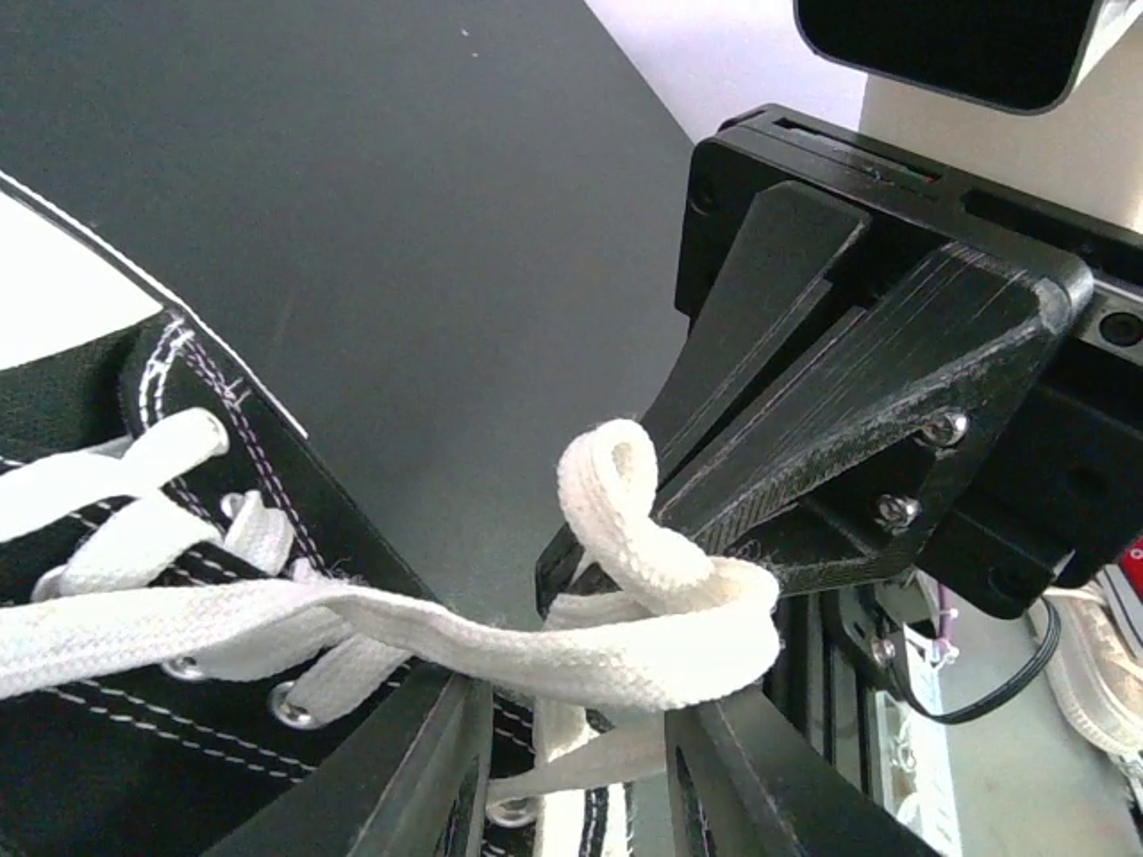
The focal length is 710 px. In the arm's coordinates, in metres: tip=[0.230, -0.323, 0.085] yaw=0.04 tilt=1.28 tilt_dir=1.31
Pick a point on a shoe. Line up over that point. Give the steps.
Shoe: pixel (236, 679)
Where the gripper would land: (533, 694)
Error right in the picture ≈ -0.033 m
Error up in the picture ≈ 0.000 m
Picture right, in the arm's axes = (cos(yaw), sin(yaw)) = (cos(0.04), sin(0.04)) = (0.999, 0.040)
Picture up, in the arm's axes = (-sin(yaw), cos(yaw)) = (-0.040, 0.999)
Move = error right × picture right + error up × picture up = -0.033 × (0.999, 0.040) + 0.000 × (-0.040, 0.999) = (-0.033, -0.001) m
Target = tip + move = (0.230, -0.323) + (-0.033, -0.001) = (0.197, -0.324) m
Distance to move = √((-0.033)² + (-0.001)²) = 0.033 m
Lined up already (within 0.02 m)? 0.033 ≥ 0.02, so no
